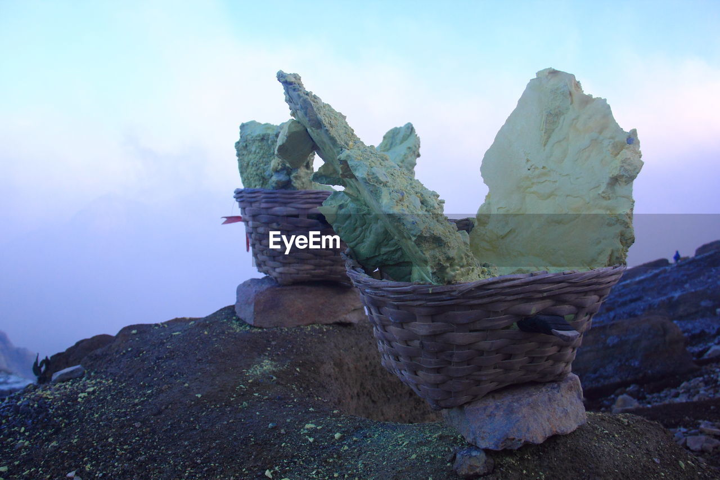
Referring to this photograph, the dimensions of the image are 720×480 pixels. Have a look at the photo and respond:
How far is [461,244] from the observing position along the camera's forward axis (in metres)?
1.19

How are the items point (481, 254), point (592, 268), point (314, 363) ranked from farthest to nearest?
1. point (314, 363)
2. point (481, 254)
3. point (592, 268)

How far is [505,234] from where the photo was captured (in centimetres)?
162

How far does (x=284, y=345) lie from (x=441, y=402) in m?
1.25

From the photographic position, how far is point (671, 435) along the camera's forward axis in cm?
151

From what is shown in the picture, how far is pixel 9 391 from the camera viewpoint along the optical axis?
2.39 m

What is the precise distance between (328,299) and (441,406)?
55.6 inches

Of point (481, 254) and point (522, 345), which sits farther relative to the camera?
point (481, 254)

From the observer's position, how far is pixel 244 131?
2.61 m

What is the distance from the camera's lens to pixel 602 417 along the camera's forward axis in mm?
1522

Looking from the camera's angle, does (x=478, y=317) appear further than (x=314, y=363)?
No

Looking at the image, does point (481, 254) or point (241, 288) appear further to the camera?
point (241, 288)

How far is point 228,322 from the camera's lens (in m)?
2.66

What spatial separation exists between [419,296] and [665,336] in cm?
217

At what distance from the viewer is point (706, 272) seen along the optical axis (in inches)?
142

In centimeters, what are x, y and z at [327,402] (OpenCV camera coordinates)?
(-13, 65, 201)

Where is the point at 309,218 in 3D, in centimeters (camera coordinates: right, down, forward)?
(-24, -11, 244)

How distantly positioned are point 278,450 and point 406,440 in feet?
1.22

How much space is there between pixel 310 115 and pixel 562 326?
2.84 ft

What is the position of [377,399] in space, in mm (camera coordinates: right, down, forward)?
(85, 767, 2412)

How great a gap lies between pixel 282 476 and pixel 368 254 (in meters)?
0.67

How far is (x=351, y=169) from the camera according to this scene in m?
1.22

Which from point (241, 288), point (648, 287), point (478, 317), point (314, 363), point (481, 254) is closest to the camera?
point (478, 317)
